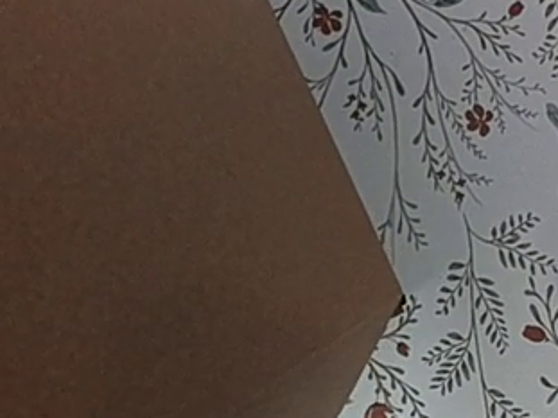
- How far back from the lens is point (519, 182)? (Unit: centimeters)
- ~26.5 cm
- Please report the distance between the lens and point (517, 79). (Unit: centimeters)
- ~27.2 cm
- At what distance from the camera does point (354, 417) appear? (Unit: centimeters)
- ~26.4 cm
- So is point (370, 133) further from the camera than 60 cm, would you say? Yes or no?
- No
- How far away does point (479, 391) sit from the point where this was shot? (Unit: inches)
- ~10.1 in
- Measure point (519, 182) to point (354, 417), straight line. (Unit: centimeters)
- ~13.1 cm
